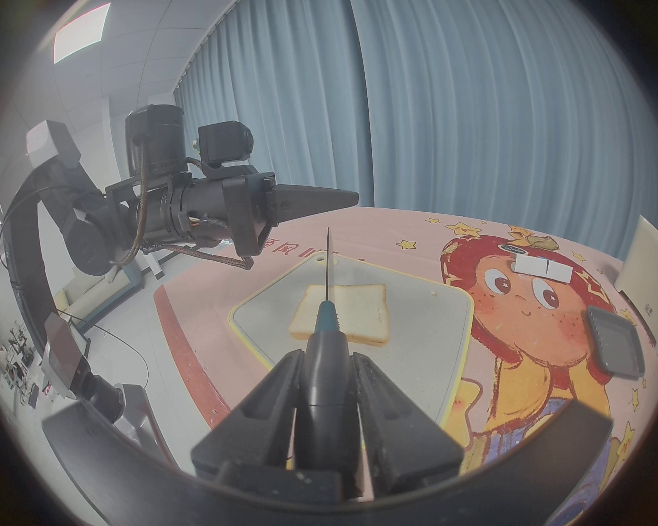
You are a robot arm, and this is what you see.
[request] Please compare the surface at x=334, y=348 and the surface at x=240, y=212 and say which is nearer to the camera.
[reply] the surface at x=334, y=348
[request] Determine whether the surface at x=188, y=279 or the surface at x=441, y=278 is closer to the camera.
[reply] the surface at x=441, y=278
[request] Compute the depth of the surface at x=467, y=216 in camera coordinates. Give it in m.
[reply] ~0.779 m
